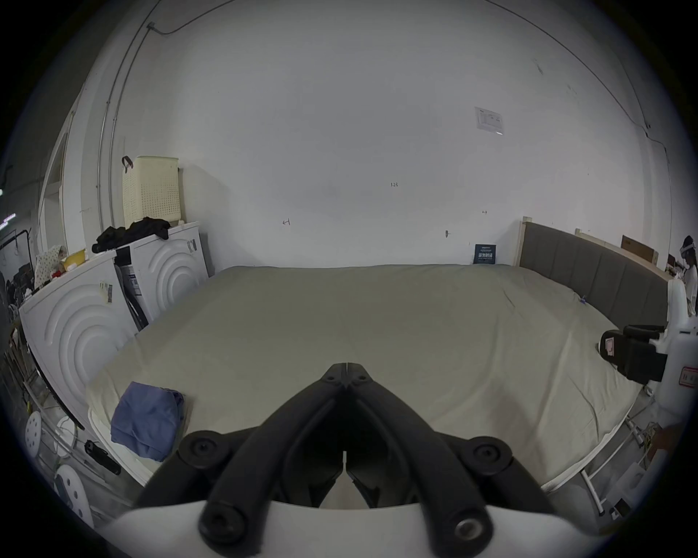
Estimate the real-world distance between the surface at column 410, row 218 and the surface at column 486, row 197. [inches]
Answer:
21.2
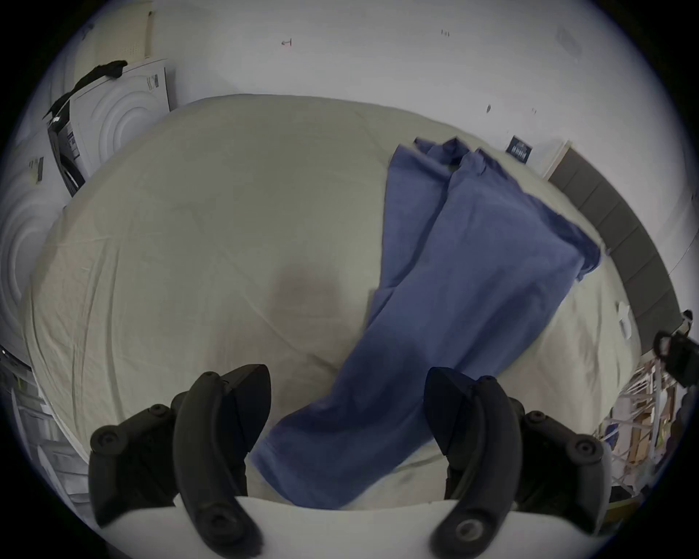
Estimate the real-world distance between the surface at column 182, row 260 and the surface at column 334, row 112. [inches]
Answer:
20.7
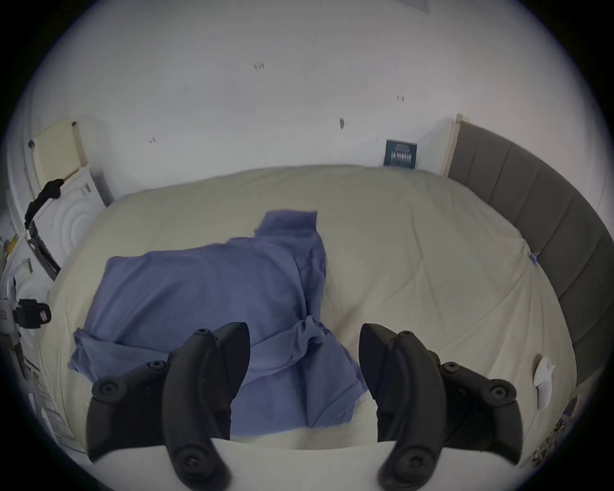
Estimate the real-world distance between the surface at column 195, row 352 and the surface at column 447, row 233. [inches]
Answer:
20.4
